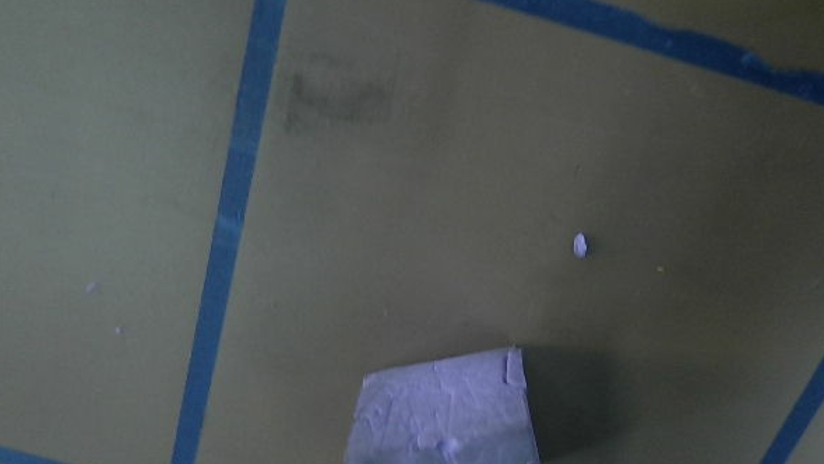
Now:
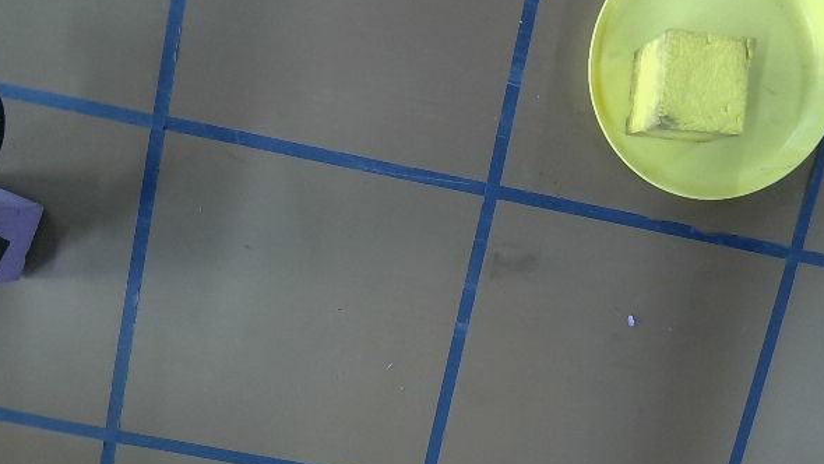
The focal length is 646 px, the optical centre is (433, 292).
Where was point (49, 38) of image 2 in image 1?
out of view
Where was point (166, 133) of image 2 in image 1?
out of view
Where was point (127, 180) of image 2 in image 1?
out of view
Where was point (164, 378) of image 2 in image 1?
out of view
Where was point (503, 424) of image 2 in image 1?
[317, 410]
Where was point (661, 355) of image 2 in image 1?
[632, 319]
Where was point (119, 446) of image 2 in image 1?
out of view
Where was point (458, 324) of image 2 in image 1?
[222, 221]
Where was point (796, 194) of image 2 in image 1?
out of view
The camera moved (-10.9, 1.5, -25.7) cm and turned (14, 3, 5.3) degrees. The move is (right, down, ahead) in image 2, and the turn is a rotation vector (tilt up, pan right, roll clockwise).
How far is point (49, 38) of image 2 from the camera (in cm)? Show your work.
Match in image 1: out of view, so can't triangulate
Estimated depth ≈ 45.0 cm
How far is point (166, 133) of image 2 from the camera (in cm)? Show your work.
Match in image 1: out of view, so can't triangulate
Estimated depth ≈ 46.2 cm
